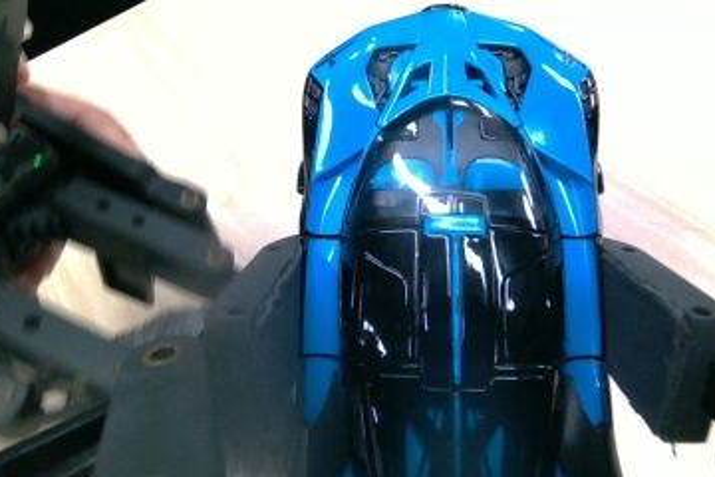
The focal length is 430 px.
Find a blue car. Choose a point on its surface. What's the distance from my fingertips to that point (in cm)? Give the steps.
Where the fingertips would meet: pixel (440, 263), depth: about 11.2 cm
Blue car: pixel (451, 181), depth: about 8.0 cm
Ahead = object depth - fingertip depth = 8.0 - 11.2 = -3.2 cm
Right of the fingertips: about 0.0 cm
Down from the fingertips: about -1.7 cm
Total distance = sqrt(ahead^2 + right^2 + down^2) = sqrt((-3.2)^2 + 0.0^2 + (-1.7)^2) = 3.6 cm
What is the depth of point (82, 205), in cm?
11.8
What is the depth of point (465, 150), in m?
0.082
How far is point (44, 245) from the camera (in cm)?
12.2
